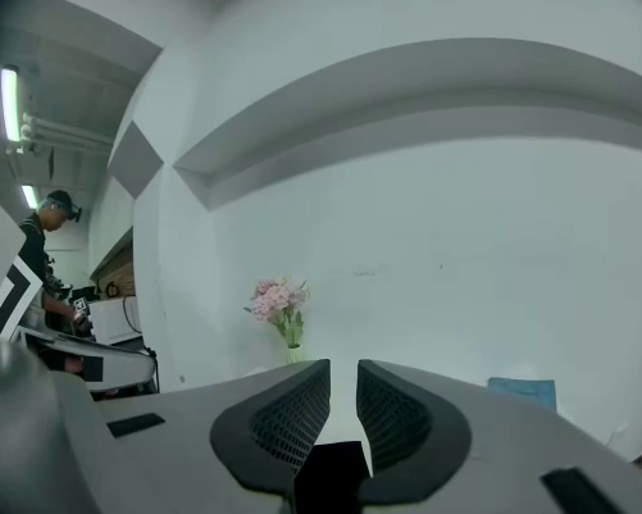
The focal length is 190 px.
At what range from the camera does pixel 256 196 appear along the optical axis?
0.548m

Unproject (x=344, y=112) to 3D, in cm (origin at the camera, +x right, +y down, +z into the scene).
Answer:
(4.7, -35.4, 40.9)

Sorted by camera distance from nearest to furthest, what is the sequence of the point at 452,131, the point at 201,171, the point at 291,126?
the point at 452,131 < the point at 291,126 < the point at 201,171

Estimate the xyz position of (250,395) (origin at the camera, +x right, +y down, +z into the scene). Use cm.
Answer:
(-2.9, 5.4, 6.5)

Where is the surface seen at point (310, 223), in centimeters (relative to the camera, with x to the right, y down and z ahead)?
(-2.5, -8.0, 46.4)

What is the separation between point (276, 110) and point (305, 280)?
1.352ft

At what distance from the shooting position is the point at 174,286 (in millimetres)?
548

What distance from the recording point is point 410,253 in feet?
1.173

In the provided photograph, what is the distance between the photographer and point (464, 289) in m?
0.307

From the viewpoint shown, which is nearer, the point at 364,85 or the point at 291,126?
the point at 364,85

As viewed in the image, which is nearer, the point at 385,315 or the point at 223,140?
the point at 385,315

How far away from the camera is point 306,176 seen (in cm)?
46.9

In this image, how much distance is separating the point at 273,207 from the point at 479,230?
1.609 ft

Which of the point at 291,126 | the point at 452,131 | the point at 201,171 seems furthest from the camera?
the point at 201,171

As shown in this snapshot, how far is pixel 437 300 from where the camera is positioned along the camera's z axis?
0.331 m

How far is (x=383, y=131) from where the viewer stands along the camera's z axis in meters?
0.378

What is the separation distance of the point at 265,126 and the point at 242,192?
0.212m

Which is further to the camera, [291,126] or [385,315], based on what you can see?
[291,126]

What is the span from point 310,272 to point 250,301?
232 millimetres

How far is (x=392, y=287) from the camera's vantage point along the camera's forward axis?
1.228 ft

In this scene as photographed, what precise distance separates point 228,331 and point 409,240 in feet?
2.065

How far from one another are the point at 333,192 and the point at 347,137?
140 millimetres

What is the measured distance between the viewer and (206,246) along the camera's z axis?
2.192 ft
